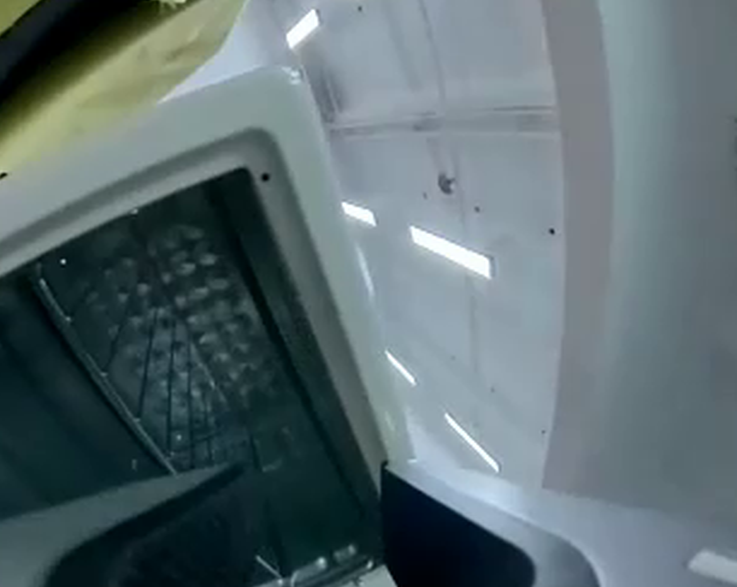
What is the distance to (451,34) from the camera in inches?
109.66

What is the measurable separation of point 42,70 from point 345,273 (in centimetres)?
35.5

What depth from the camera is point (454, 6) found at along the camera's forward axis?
8.485 feet

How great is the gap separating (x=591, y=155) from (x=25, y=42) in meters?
1.458

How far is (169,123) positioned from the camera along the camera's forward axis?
96mm

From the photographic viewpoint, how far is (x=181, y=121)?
97mm

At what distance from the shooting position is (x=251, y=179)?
12.1 centimetres

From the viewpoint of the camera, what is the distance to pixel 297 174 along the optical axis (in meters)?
0.119

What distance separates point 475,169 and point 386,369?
365.6cm

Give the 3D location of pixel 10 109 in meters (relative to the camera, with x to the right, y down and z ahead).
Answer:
(-0.317, -0.170, 0.216)

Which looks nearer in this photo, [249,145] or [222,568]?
[222,568]

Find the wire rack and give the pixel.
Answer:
[160,342]

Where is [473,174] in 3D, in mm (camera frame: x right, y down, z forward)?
(1048, -1174, 3490)

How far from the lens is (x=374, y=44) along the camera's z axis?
3.579m

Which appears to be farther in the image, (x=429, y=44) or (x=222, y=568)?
(x=429, y=44)

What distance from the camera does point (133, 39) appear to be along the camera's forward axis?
0.255 metres

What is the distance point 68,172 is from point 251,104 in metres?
0.062

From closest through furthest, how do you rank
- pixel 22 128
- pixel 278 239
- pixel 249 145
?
pixel 249 145
pixel 278 239
pixel 22 128
